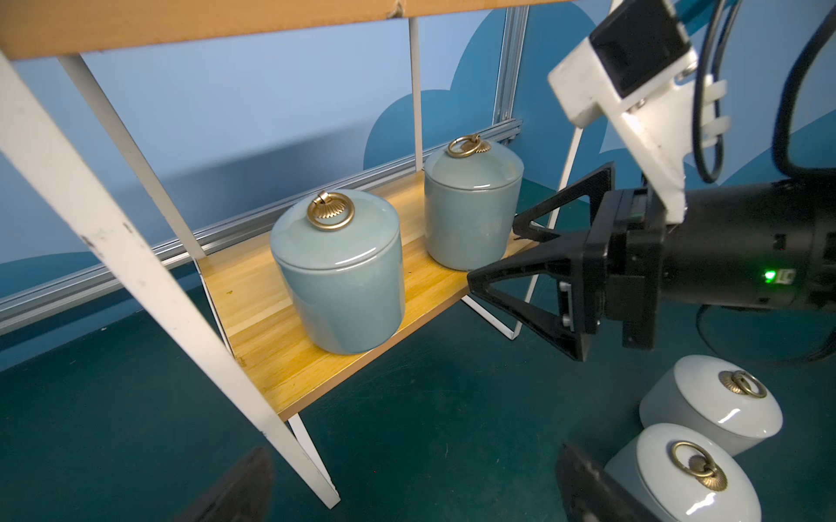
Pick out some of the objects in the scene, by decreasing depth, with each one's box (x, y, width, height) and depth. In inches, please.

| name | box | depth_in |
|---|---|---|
| white ceramic jar | [640, 355, 143, 101] | 9.8 |
| white ceramic jar | [605, 424, 156, 98] | 8.3 |
| blue ceramic jar | [424, 135, 99, 135] | 7.7 |
| blue ceramic jar | [270, 190, 135, 165] | 5.7 |

